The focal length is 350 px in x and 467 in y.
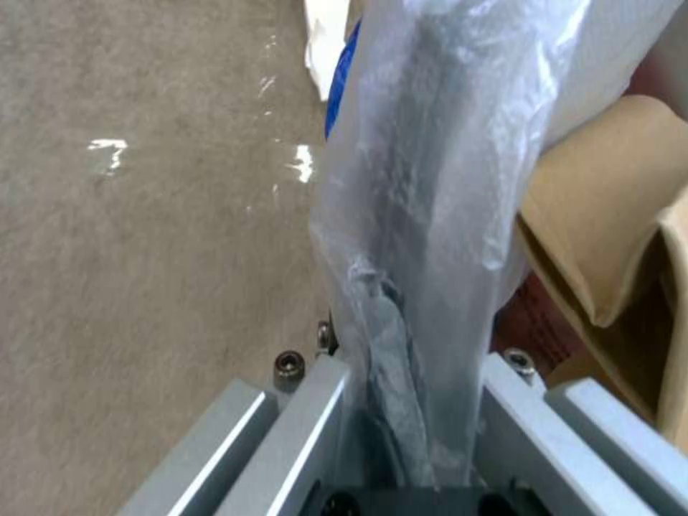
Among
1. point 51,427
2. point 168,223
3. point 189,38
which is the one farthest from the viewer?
point 189,38

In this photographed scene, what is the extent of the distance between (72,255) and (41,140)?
0.11 metres

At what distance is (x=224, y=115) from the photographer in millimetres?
453

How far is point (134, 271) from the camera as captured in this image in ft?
1.25

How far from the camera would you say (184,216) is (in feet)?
1.35

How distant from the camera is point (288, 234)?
438mm

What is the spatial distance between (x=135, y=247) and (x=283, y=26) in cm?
30.0

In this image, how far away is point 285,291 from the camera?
41.8 cm

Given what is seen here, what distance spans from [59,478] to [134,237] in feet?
0.61

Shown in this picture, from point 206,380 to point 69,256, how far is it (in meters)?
0.17

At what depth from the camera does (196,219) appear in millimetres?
414

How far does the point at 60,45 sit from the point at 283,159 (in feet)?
0.92

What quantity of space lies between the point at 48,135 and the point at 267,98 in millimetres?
252

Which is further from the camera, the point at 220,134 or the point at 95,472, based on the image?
the point at 220,134

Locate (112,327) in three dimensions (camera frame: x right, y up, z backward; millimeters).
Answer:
(-242, -55, -363)

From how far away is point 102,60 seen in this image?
42.7 cm

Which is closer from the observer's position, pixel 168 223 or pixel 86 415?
pixel 86 415

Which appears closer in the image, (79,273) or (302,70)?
(79,273)

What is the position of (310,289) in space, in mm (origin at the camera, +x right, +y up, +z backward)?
(-40, -29, -426)

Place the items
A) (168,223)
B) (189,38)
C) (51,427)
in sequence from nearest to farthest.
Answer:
(51,427)
(168,223)
(189,38)

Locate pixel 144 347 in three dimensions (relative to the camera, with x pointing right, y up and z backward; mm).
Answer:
(-210, -71, -367)

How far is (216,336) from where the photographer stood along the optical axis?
0.39 metres

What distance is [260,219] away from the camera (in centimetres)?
43.3
